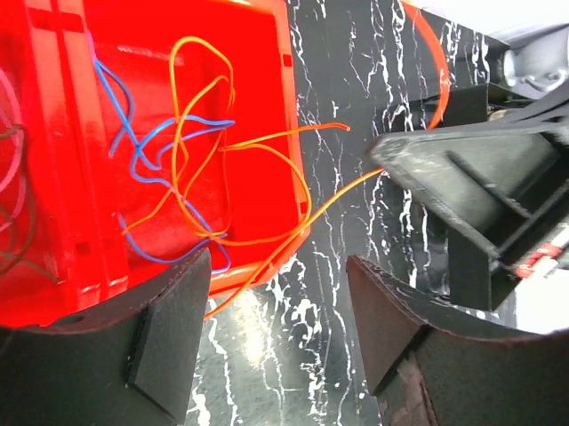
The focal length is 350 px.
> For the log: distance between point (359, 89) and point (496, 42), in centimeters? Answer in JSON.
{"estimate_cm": 40.9}
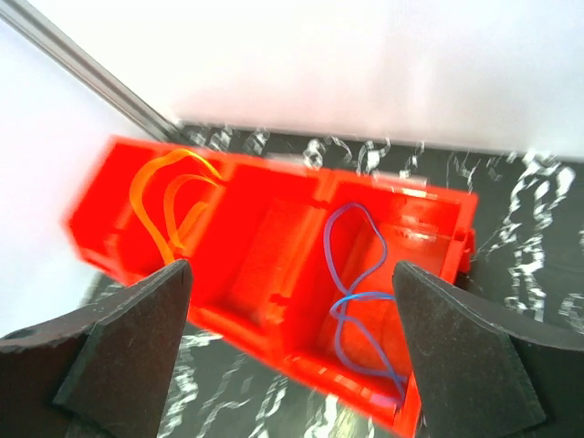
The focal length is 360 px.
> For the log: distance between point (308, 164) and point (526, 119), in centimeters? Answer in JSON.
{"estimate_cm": 22.8}
